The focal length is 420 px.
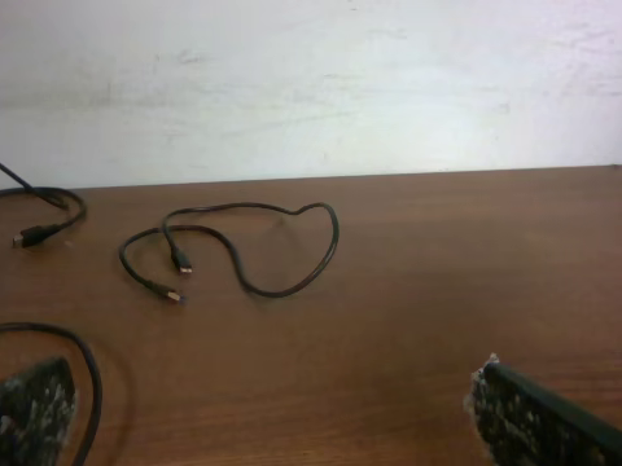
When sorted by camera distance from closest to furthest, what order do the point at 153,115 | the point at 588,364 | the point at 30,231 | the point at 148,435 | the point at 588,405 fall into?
the point at 148,435, the point at 588,405, the point at 588,364, the point at 30,231, the point at 153,115

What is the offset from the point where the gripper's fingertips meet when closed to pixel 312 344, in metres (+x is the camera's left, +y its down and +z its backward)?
(-0.008, 0.057, -0.249)

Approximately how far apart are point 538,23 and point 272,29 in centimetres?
36.3

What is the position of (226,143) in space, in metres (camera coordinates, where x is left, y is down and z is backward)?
(0.122, -0.128, -0.595)

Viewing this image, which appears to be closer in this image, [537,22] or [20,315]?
[20,315]

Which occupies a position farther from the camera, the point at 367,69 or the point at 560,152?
the point at 560,152

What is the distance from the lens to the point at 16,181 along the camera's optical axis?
568 millimetres

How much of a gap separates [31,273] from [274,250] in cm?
25.2

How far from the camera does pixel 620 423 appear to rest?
292 millimetres

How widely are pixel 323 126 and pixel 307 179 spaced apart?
0.081 metres

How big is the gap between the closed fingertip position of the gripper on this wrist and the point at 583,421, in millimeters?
57

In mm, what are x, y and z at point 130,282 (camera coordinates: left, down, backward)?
(179, 49, -404)

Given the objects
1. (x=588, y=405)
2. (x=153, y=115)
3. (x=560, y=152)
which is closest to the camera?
(x=588, y=405)

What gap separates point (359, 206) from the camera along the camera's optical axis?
22.15 inches

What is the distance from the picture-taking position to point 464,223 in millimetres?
531

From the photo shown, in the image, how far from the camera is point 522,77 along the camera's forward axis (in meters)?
0.622

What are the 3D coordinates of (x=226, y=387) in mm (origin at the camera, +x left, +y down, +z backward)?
(62, 113, -302)

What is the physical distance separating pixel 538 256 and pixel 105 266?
1.515 ft

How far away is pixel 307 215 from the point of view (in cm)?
53.7

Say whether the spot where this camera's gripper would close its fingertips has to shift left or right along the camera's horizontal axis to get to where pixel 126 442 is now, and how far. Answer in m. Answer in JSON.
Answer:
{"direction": "left", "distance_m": 0.112}

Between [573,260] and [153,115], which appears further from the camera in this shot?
[153,115]

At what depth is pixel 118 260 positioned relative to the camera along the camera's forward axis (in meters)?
0.437

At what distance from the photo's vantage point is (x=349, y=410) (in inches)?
11.43

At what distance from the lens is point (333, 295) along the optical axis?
0.398 metres

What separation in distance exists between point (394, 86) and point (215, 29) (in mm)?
253

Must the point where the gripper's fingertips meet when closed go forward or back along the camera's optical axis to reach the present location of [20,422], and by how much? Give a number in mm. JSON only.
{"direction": "back", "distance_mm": 24}

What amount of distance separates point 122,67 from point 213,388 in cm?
43.1
